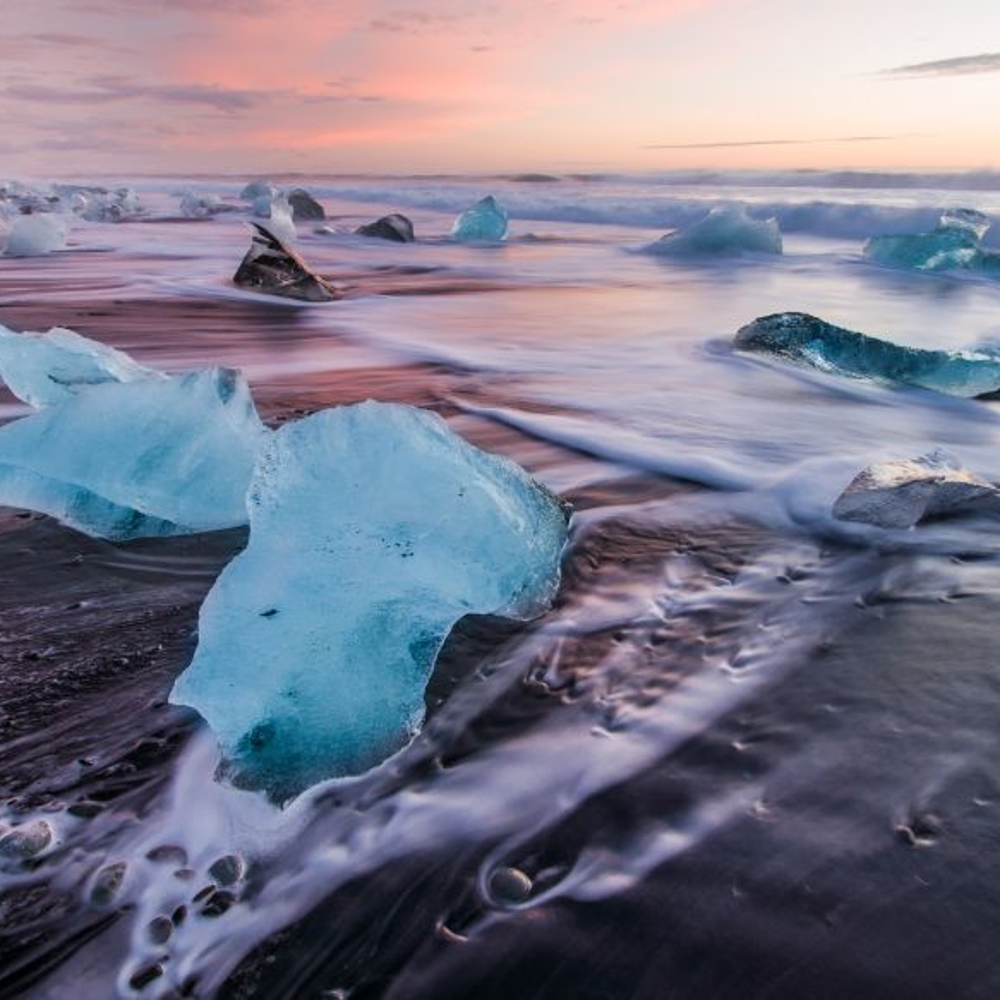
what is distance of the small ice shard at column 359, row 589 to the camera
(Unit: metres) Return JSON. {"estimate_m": 1.58}
